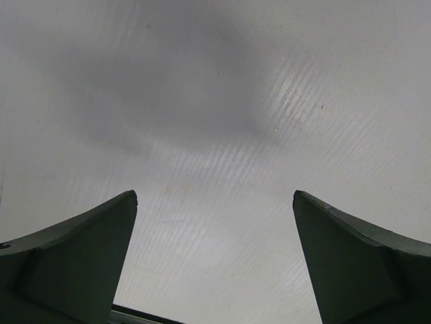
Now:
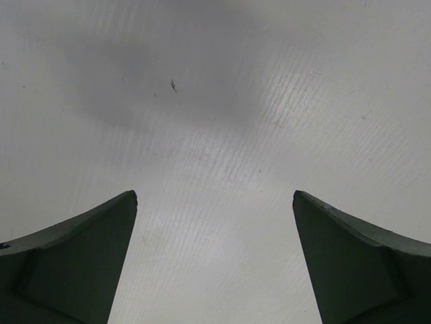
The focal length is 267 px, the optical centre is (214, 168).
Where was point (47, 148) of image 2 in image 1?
[58, 52]
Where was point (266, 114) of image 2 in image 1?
[345, 25]
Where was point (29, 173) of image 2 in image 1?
[31, 87]
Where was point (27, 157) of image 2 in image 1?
[30, 63]
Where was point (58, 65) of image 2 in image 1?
out of view
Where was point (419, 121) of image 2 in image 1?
out of view
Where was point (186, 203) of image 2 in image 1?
[227, 144]
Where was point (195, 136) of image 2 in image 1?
[252, 49]
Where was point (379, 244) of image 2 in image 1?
on the gripper
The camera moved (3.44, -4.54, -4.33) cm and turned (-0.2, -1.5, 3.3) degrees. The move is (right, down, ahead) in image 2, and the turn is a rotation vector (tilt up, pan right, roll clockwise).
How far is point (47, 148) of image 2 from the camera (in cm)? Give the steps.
Same point in image 1: (58, 52)
Lens distortion: small
Without the rotation = (58, 52) rotated by (0.2, 1.5, -3.3) degrees = (61, 62)
Parallax in y = 62 - 148 = -86 px
Pixels from centre = 62 - 168 = -106 px
Depth = (focal length * move down - pixels from centre * move ahead) / parallax = (267 * (-4.54) - (-106) * (-4.33)) / (-86) = (-1212.18 - 458.98) / (-86) = -1671.16 / (-86) = 19.4 cm
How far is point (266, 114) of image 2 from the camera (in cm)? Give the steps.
Same point in image 1: (345, 25)
Lens distortion: small
Without the rotation = (345, 25) rotated by (0.2, 1.5, -3.3) degrees = (345, 14)
Parallax in y = 14 - 114 = -100 px
Pixels from centre = 14 - 168 = -154 px
Depth = (focal length * move down - pixels from centre * move ahead) / parallax = (267 * (-4.54) - (-154) * (-4.33)) / (-100) = (-1212.18 - 666.82) / (-100) = -1879 / (-100) = 18.8 cm
